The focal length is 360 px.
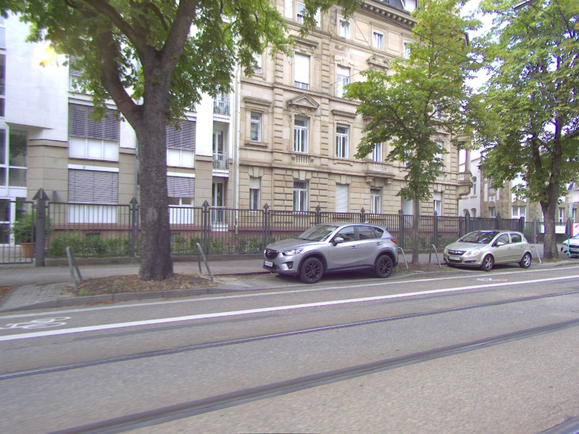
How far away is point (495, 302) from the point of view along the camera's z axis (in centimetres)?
724

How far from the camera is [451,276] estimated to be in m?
11.4

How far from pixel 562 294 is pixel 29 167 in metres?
19.8

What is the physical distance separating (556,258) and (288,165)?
14116 millimetres

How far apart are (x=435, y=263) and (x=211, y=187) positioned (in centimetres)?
1445

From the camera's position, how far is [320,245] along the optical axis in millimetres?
9968

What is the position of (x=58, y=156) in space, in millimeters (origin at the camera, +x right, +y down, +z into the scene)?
(-10589, -2653, 16125)

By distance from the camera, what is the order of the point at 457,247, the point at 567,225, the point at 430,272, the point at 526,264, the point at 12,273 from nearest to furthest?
the point at 12,273, the point at 430,272, the point at 457,247, the point at 526,264, the point at 567,225

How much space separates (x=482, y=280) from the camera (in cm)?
1031

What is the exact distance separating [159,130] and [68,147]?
36.0 ft

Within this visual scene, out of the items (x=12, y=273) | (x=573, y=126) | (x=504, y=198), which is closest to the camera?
(x=12, y=273)

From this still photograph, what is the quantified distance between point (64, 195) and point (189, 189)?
18.9 feet

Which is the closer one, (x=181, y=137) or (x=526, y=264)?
(x=526, y=264)

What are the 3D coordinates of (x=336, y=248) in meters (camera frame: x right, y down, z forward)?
(1.34, 0.87, 10.27)

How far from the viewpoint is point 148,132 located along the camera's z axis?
27.0 ft

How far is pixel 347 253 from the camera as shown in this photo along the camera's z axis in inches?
411

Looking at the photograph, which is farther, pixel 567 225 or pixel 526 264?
pixel 567 225

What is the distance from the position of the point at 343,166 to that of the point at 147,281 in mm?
17879

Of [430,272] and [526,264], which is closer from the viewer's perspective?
[430,272]

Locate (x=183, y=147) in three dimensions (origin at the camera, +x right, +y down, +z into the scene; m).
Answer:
(-5.69, -3.59, 18.97)

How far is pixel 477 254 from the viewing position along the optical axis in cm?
1345

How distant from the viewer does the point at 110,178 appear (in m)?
17.2

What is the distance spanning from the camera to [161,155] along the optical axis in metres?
8.44
